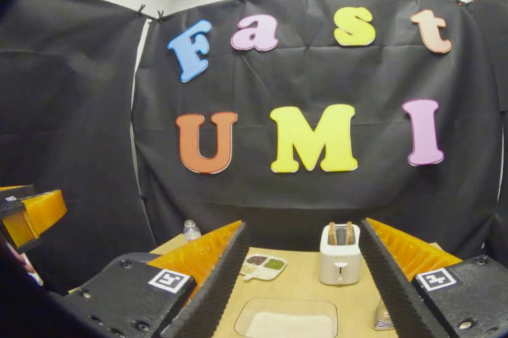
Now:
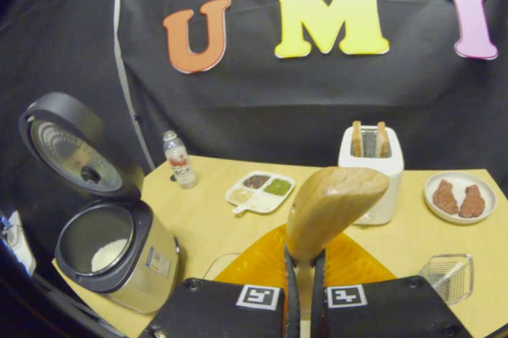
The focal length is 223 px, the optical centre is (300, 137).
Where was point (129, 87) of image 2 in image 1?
[138, 169]
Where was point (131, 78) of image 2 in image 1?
[143, 163]
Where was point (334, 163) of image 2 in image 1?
[316, 249]
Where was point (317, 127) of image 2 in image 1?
[302, 223]
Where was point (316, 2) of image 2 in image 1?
[304, 127]
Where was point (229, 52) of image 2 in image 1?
[234, 162]
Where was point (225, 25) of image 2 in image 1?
[232, 138]
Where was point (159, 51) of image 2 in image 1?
[171, 146]
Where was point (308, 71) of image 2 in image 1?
[296, 183]
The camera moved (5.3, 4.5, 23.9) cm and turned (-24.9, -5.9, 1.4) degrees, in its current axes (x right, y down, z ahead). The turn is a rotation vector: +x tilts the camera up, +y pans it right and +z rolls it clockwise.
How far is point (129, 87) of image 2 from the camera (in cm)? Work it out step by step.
Match in image 1: (138, 169)
Lens distortion: too large to triangulate
Depth by eye ≈ 79.4 cm
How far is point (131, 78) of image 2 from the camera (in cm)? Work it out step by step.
Match in image 1: (143, 163)
Lens distortion: too large to triangulate
Depth by eye ≈ 78.3 cm
